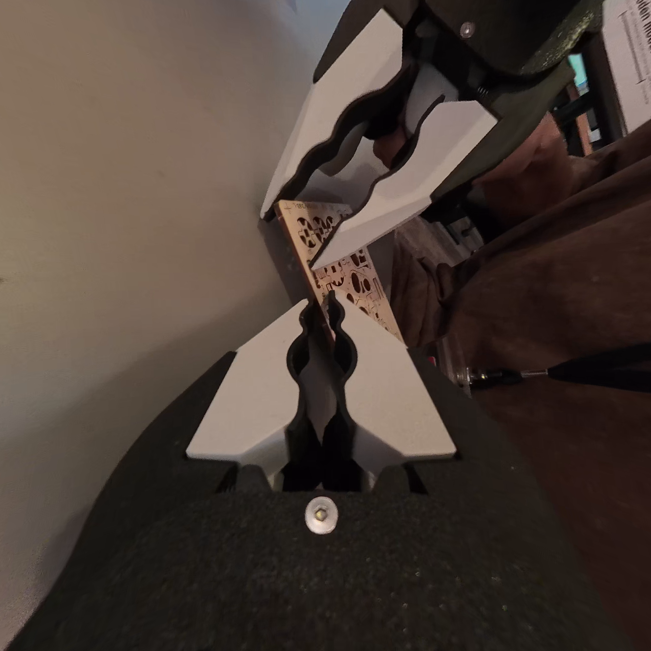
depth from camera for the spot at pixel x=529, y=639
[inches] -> The spot at pixel x=529, y=639 sits about 1.5 in away.
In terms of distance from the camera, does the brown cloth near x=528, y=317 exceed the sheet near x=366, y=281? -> Yes
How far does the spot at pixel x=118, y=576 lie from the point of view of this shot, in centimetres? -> Depth: 4.3 cm.
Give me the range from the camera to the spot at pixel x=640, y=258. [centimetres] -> Maybe 19.8 cm.
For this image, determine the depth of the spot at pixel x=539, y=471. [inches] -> Roughly 7.7 in from the viewpoint.
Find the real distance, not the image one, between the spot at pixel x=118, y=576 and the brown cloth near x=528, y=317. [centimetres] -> Roughly 29.6 cm in a straight line.
